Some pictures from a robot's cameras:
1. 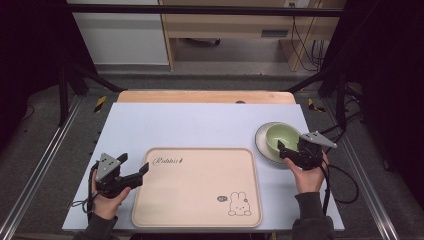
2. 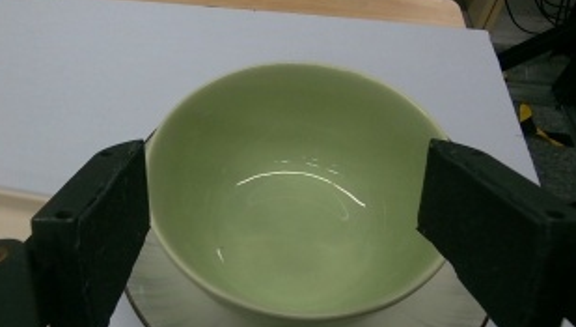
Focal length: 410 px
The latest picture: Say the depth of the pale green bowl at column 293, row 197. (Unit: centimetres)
21.2
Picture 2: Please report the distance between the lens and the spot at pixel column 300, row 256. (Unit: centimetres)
19.7
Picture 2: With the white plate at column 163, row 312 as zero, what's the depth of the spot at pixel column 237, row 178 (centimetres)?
4.2
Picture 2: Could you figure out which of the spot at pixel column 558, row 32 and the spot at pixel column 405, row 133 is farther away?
spot at pixel column 558, row 32
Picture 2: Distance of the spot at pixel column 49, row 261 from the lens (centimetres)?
6.3
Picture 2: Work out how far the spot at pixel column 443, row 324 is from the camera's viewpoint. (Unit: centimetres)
18.1
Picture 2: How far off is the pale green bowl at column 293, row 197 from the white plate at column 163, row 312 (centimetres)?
8.4
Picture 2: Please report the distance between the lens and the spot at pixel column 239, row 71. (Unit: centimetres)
18.6
